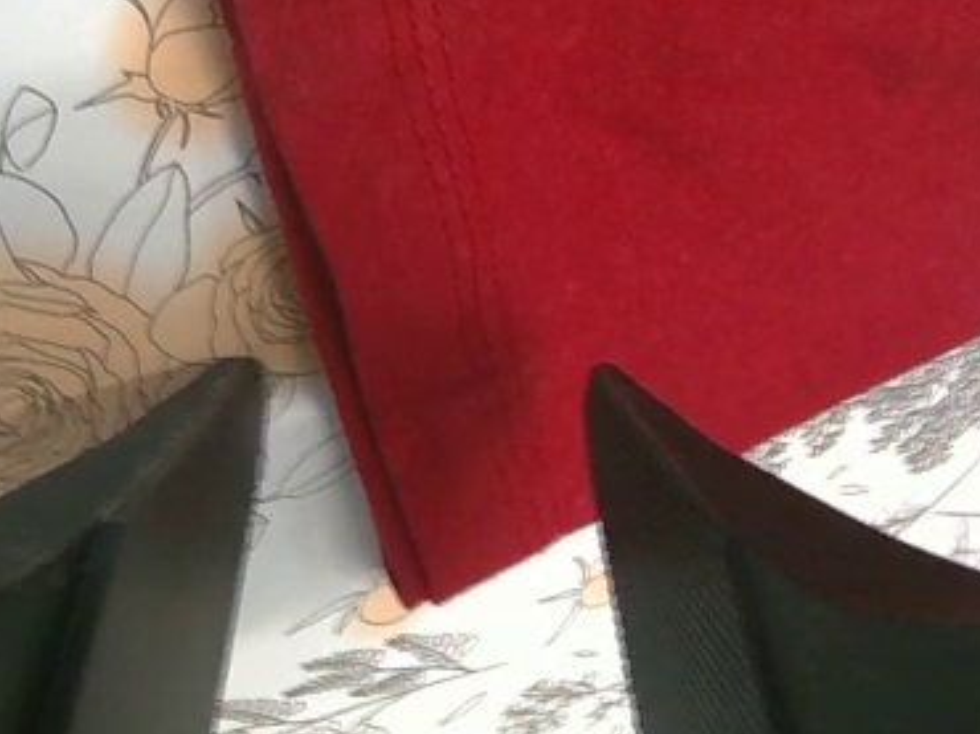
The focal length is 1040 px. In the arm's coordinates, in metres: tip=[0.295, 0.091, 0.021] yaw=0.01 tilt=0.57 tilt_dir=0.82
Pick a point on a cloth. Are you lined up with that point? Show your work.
Cloth: pixel (742, 6)
Going straight down, the gripper lands at: (402, 365)
Offset right in the picture ≈ 0.054 m
Offset up in the picture ≈ 0.047 m
Picture right, in the arm's axes = (cos(yaw), sin(yaw)) = (cos(0.01), sin(0.01)) = (1.000, 0.010)
Picture up, in the arm's axes = (-sin(yaw), cos(yaw)) = (-0.010, 1.000)
Move = offset right · picture right + offset up · picture up = 0.054 · (1.000, 0.010) + 0.047 · (-0.010, 1.000) = (0.054, 0.048) m
Target = tip + move = (0.295, 0.091) + (0.054, 0.048) = (0.349, 0.139) m
Distance to move = √(0.054² + 0.048²) = 0.072 m
Lined up (within 0.02 m)? 0.072 ≥ 0.02, so no
